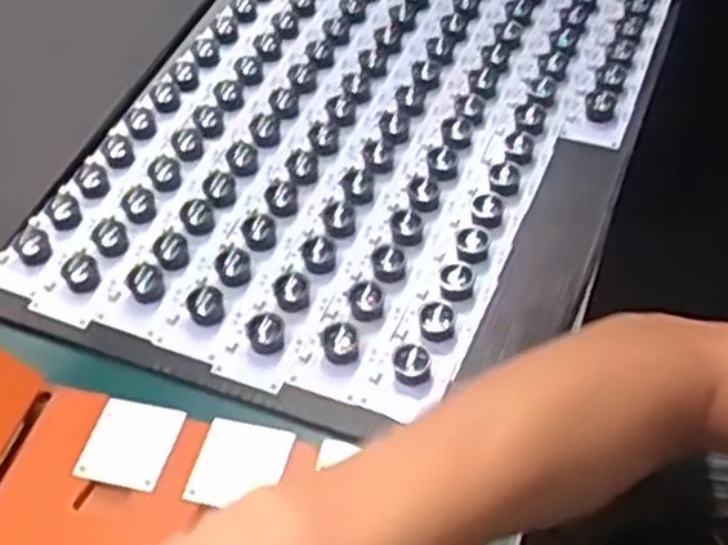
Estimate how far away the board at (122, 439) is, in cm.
49.0
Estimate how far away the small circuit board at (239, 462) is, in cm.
47.8
